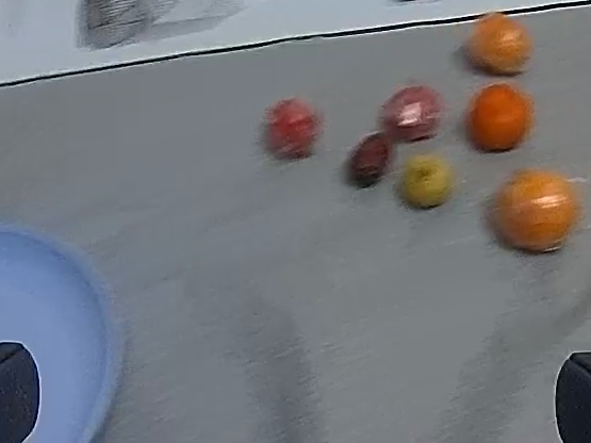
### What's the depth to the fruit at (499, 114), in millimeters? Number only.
428

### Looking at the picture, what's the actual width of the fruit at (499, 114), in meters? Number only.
0.038

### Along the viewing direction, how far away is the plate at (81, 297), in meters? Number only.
0.367

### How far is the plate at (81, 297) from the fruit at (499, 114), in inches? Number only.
9.5

